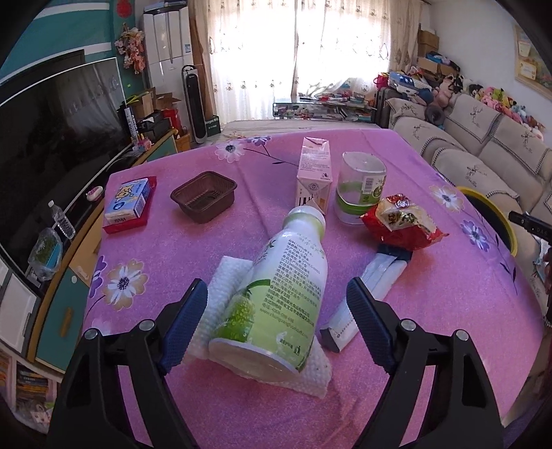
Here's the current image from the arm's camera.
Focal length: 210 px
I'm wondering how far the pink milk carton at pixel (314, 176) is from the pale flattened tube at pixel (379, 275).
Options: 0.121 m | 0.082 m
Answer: 0.121 m
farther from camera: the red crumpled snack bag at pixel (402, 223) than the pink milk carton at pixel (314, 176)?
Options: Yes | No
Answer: No
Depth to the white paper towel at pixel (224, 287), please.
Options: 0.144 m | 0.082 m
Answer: 0.144 m
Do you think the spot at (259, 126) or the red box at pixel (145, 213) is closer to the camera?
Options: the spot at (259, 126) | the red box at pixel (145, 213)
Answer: the red box at pixel (145, 213)
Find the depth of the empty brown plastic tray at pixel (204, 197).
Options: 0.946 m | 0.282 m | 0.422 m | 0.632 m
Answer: 0.282 m
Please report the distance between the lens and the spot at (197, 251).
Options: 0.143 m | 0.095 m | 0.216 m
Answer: 0.216 m
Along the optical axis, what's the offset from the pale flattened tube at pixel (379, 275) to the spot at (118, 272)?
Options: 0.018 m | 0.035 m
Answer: 0.035 m
